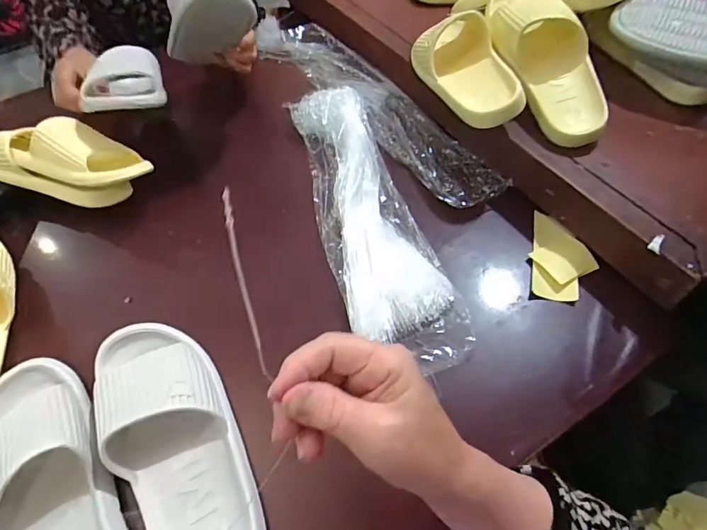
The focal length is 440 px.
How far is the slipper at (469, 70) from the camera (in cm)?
59.9
